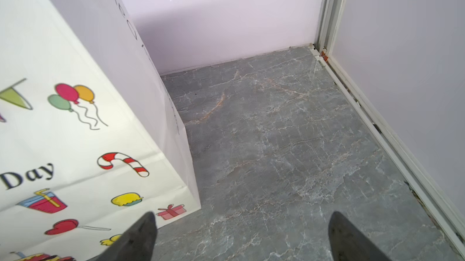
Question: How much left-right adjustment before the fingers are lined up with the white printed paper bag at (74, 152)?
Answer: left: 11.5 cm

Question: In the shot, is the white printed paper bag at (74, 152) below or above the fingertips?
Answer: above

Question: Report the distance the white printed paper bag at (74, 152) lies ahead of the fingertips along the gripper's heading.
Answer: around 4.6 cm

